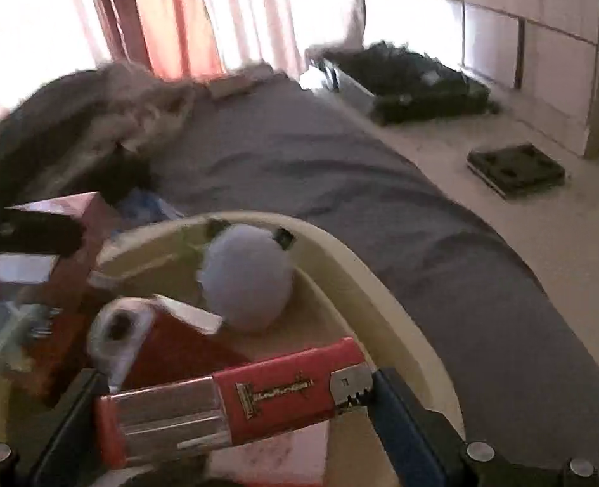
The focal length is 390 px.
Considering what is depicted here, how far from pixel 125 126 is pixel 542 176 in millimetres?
1221

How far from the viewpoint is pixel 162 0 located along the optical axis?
1381 mm

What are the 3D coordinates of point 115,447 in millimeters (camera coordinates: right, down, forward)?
(-45, 51, 80)

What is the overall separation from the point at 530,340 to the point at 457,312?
0.170 feet

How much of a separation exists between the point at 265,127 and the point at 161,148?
0.125 m

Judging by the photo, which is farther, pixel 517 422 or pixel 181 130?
pixel 181 130

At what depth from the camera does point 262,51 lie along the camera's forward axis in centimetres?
173.9

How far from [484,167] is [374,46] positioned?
3.301 feet

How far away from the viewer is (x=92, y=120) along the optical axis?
0.403 meters

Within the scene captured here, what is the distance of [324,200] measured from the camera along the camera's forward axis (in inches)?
13.13

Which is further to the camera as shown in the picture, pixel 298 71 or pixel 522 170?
pixel 298 71

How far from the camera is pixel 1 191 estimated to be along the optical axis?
351 mm

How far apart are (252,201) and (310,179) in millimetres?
57

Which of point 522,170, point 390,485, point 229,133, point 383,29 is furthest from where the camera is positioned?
point 383,29

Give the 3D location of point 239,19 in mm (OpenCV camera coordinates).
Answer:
(-236, -1045, 1593)

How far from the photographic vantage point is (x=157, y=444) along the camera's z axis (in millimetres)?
83

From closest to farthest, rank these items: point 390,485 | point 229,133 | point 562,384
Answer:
1. point 390,485
2. point 562,384
3. point 229,133

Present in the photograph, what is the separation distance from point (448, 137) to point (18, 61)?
1.851 meters

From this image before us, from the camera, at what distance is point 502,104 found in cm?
153.4

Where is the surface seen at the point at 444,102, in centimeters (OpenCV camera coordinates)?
(62.3, -58.8, 149.2)

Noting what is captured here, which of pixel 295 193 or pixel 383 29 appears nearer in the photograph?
pixel 295 193

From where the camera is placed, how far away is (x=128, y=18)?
1.363 meters

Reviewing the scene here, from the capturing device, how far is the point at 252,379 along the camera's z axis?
0.322 feet
